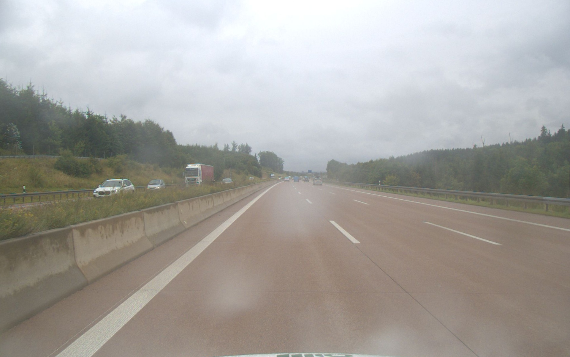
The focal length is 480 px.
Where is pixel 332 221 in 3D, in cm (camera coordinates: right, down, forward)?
(152, 155, 1702)

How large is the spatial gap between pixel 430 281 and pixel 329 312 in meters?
2.38

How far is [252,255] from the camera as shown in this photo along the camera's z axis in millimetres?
9564

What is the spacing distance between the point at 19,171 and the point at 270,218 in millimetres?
45217

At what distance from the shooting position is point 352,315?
544 cm

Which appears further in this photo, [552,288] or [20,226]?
[552,288]

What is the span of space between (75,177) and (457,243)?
209 ft

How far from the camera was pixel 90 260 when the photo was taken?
280 inches

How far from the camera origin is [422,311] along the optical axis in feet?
18.4

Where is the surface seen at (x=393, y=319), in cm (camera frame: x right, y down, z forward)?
(115, 152, 530)

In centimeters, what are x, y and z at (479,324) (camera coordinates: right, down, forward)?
(201, 150, 508)

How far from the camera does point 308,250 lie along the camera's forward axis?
10.1m

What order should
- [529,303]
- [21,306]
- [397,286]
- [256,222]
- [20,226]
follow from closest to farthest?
[21,306]
[20,226]
[529,303]
[397,286]
[256,222]

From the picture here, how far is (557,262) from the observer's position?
29.7 feet

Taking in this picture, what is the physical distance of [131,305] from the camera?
18.7 ft

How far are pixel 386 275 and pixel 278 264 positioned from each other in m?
2.01

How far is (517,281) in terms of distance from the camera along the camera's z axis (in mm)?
7276

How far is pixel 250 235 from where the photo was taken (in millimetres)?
12599

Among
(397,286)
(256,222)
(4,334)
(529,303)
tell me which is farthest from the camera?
(256,222)

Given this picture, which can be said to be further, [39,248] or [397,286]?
[397,286]

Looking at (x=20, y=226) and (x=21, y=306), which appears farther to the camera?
(x=20, y=226)

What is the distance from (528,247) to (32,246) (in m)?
10.0

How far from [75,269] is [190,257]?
285 centimetres
